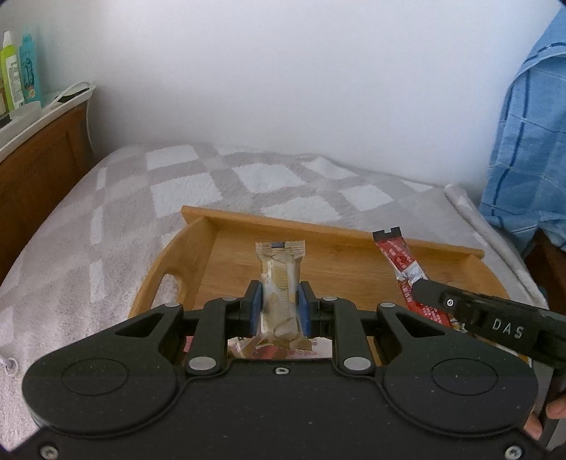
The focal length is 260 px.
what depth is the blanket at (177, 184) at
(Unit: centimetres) 35.4
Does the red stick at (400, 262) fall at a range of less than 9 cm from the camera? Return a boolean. false
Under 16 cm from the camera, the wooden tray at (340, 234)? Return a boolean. false
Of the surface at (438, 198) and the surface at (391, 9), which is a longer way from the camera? surface at (438, 198)
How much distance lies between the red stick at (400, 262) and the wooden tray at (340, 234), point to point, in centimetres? 7.8
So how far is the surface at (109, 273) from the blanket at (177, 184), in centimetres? 16.7
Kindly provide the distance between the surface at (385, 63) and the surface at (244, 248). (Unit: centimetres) 37.2
